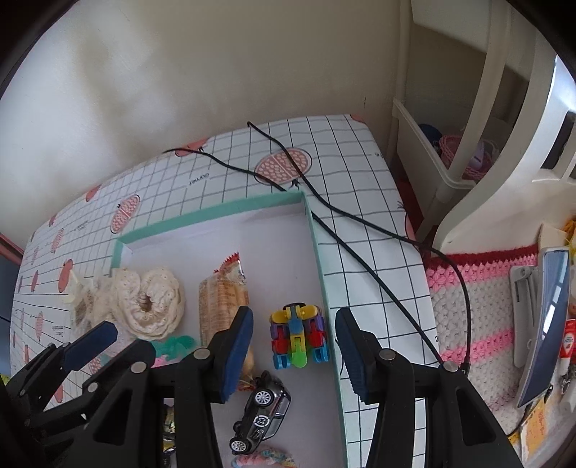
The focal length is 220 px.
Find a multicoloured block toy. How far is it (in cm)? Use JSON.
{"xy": [297, 327], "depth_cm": 13.2}
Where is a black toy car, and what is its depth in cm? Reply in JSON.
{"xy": [266, 405], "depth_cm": 11.8}
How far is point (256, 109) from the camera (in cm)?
33.0
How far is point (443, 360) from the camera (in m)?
0.142
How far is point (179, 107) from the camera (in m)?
0.300
